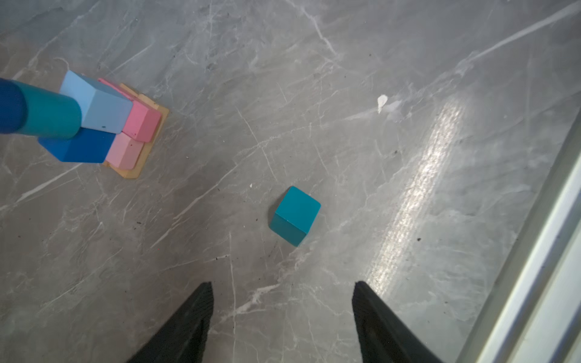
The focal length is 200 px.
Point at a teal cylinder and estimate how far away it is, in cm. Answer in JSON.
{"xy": [53, 117], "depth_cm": 13.2}
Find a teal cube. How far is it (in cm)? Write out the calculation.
Pixel: (297, 210)
Edge pixels: (282, 237), (308, 195)
Span in pixels = √((308 - 282)² + (237 - 195)²) = 49 px
Physical span ≈ 4.1 cm
Depth = focal length · physical span / span in pixels = 200 · 4.1 / 49 = 16.7 cm
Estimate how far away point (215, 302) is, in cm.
19.7
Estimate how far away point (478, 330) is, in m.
0.154
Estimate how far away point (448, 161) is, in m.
0.155
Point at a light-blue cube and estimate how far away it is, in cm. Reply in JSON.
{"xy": [106, 107], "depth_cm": 15.7}
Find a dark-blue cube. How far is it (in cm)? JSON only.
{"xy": [87, 148], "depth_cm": 16.3}
